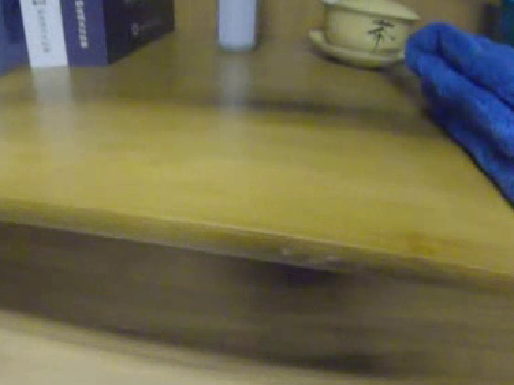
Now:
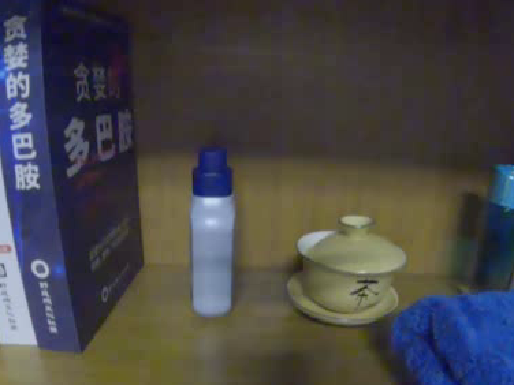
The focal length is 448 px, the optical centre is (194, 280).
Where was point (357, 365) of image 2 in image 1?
[374, 92]
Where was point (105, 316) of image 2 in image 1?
[134, 48]
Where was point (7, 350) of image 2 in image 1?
[38, 72]
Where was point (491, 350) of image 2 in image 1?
[495, 55]
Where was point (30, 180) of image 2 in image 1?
out of view
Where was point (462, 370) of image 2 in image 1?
[468, 63]
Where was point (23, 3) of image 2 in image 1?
out of view
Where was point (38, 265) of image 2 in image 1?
out of view
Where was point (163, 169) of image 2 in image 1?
out of view
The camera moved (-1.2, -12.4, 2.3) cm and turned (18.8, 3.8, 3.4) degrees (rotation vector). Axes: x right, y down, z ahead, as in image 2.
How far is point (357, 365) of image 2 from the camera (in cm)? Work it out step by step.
Match in image 1: (374, 92)
Lens distortion: too large to triangulate
Depth by eye ≈ 28.0 cm
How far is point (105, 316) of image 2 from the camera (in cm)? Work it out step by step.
Match in image 1: (134, 48)
Lens distortion: too large to triangulate
Depth by eye ≈ 34.0 cm
